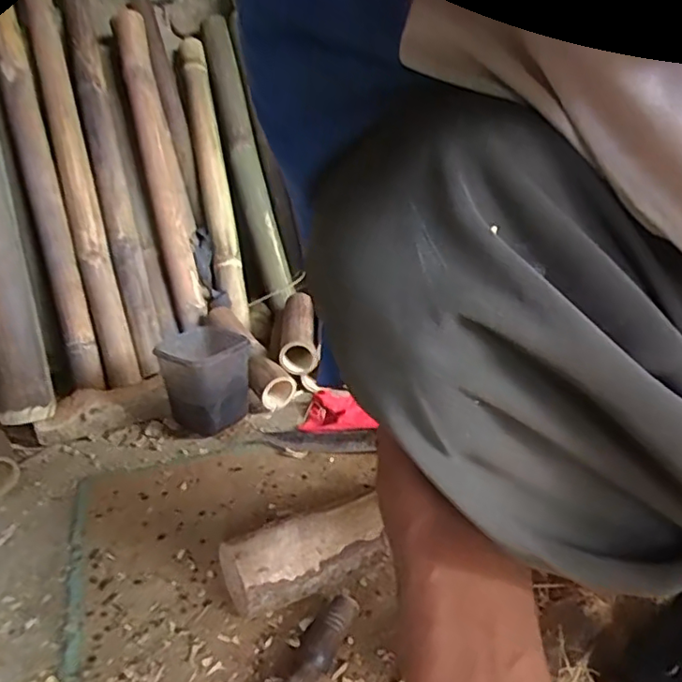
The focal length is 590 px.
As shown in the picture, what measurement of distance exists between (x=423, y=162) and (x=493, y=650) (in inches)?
8.09

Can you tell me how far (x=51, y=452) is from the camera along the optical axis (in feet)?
2.62

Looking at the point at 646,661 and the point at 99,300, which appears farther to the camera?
the point at 99,300

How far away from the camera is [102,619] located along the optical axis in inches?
21.36

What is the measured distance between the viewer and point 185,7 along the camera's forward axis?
1250mm

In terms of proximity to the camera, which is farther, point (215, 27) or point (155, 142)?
point (215, 27)

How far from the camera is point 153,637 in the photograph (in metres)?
0.52

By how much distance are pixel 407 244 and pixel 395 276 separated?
0.034 feet

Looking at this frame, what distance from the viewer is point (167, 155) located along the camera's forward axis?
3.605 ft

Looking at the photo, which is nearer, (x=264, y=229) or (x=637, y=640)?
(x=637, y=640)

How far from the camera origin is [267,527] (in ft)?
1.81

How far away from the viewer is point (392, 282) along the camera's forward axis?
0.18 metres

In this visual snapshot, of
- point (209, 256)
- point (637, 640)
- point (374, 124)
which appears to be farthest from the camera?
point (209, 256)

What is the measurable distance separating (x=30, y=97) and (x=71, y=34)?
0.513 feet

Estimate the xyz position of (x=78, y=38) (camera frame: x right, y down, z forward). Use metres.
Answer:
(-0.490, -0.564, 1.106)

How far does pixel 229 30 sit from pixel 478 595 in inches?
49.84

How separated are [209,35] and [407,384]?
1257 millimetres

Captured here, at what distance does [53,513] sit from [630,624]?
598mm

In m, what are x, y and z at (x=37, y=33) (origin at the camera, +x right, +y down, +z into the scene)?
(-0.545, -0.553, 1.066)

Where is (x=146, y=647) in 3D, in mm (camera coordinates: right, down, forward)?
(-168, 266, 513)

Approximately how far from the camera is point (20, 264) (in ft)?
2.59

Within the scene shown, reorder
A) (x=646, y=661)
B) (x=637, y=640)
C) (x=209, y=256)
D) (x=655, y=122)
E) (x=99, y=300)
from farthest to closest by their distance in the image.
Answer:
(x=209, y=256) > (x=99, y=300) > (x=637, y=640) > (x=646, y=661) > (x=655, y=122)

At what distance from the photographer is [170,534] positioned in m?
0.65
